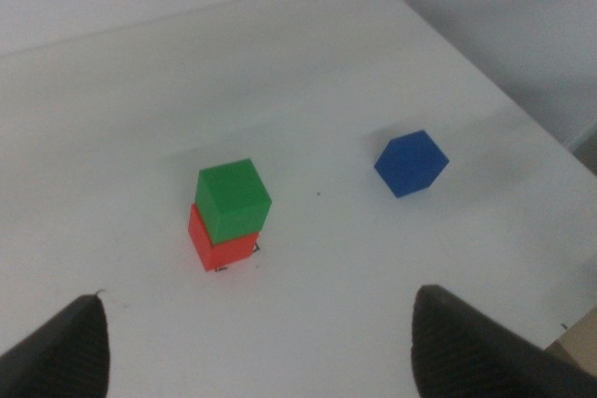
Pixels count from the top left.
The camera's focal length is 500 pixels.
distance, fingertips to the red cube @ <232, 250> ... 35.3 cm
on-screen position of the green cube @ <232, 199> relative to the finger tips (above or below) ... above
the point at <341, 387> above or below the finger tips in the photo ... below
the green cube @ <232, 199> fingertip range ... 29.7 cm
